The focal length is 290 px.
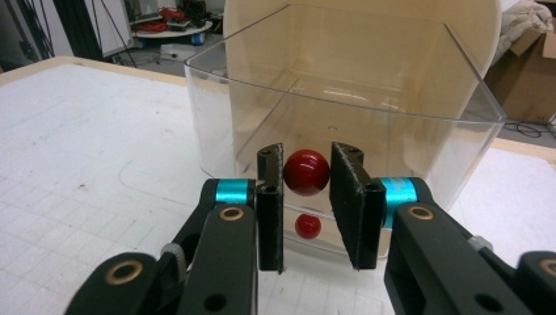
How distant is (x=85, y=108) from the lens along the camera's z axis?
1.334 feet

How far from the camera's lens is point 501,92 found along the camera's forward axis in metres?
1.91

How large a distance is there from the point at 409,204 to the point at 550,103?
243.7 centimetres

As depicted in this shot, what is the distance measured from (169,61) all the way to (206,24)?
1.790 feet

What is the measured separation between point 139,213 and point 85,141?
0.15 meters

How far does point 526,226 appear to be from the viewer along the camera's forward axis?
26.9 cm

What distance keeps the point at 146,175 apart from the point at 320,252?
7.64 inches

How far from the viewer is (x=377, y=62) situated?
0.32 m

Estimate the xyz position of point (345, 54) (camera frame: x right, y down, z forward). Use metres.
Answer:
(0.076, -0.115, 0.318)

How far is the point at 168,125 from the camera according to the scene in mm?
378

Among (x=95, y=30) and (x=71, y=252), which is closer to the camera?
(x=71, y=252)

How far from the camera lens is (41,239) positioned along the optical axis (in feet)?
0.76

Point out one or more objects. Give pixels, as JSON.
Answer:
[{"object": "clear plastic drawer", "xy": [217, 124]}]

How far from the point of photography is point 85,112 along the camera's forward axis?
0.40 meters

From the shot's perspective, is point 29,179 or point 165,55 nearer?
point 29,179

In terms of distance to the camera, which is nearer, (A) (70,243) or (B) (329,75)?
(A) (70,243)

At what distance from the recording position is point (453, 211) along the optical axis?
0.28 metres

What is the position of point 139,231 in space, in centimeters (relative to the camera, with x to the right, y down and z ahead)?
(-11.7, 6.3, 24.1)
